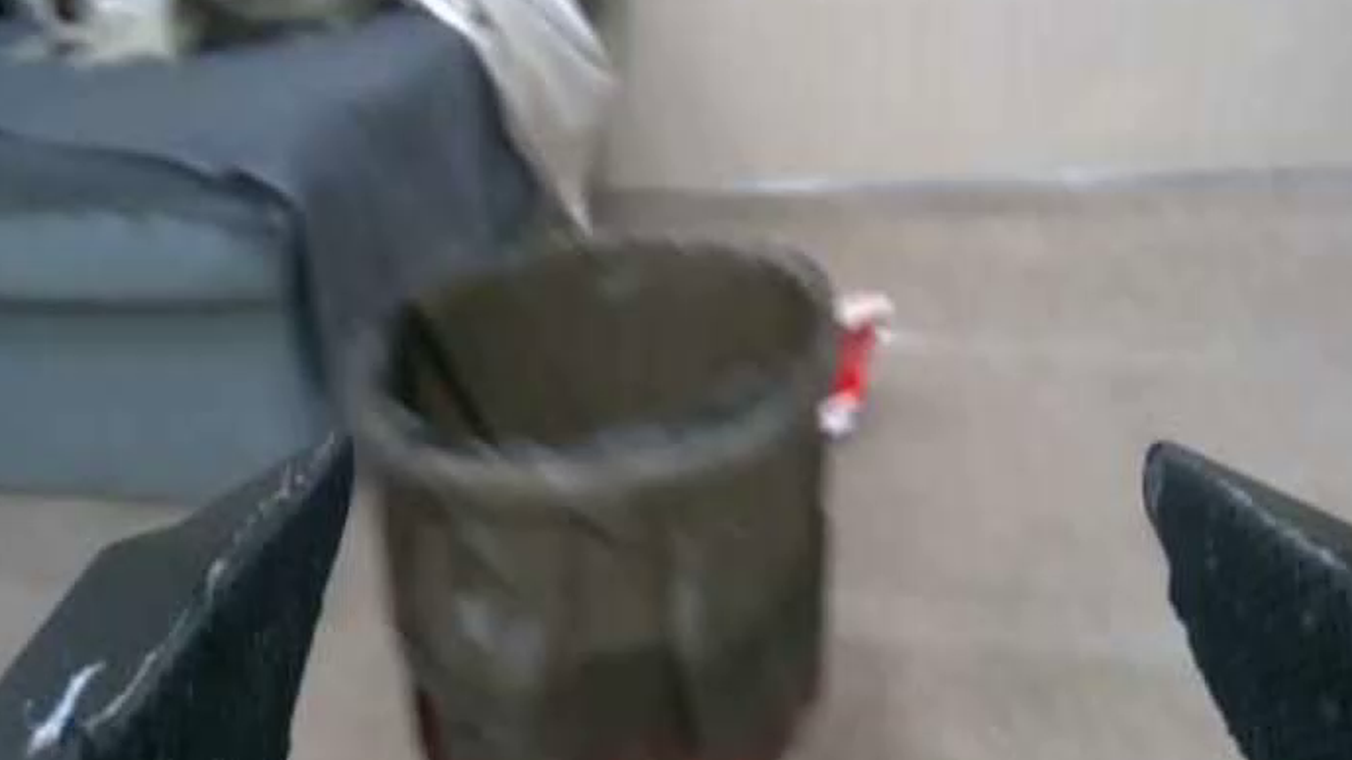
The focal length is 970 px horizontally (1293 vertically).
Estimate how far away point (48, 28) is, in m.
1.247
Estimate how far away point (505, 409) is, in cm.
59.0
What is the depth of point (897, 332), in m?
1.070
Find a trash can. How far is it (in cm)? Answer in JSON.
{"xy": [564, 535], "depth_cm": 38.5}
